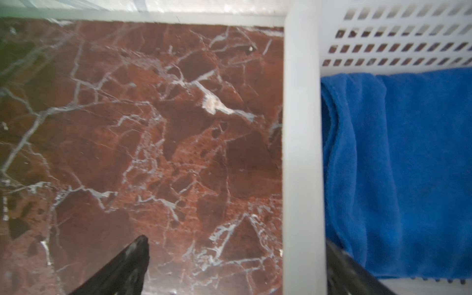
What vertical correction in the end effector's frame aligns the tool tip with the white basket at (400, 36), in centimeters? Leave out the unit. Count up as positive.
10.3

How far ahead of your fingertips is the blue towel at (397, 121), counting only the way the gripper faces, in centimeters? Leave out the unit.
8.6

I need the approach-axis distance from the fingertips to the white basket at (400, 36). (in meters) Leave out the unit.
0.099

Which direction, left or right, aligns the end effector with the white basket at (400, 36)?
right

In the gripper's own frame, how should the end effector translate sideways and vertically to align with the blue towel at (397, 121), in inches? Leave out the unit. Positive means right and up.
6.2, 1.5

